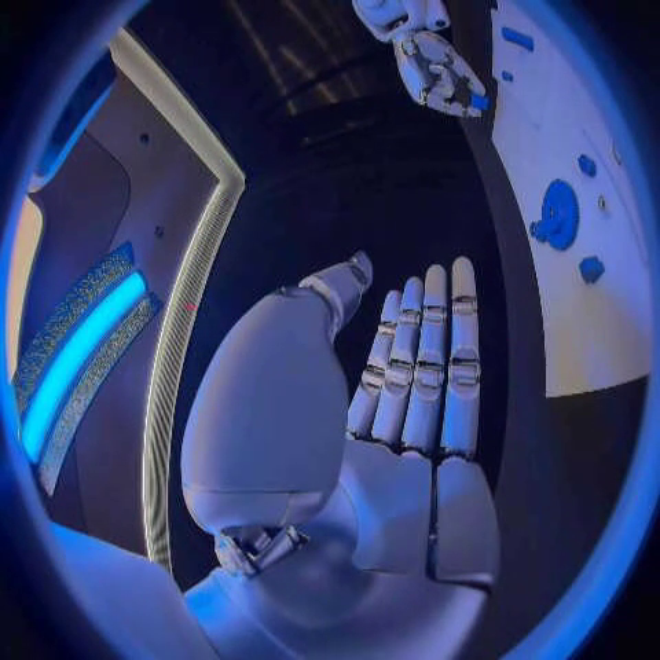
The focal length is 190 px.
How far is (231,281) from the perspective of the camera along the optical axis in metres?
1.091

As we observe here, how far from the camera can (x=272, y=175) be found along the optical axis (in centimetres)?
126.1

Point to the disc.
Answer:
(560,215)

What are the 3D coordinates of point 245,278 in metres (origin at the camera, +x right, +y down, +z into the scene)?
(-0.530, -0.249, 1.035)

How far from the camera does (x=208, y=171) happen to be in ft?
3.630

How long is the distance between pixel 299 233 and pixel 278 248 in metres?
0.138

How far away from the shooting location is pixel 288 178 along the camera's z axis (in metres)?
1.153

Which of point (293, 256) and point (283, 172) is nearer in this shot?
point (293, 256)

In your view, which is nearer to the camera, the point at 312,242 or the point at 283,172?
the point at 312,242

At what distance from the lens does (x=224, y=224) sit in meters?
1.316

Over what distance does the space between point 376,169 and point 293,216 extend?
51.6 centimetres

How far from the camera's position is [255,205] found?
4.037ft

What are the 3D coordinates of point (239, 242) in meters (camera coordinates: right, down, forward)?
(-0.663, -0.498, 1.170)

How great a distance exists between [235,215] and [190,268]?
52.0cm

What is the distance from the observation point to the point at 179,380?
42.97 inches

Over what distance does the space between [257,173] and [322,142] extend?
66.5cm

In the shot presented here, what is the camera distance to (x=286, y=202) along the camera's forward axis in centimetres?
106.6
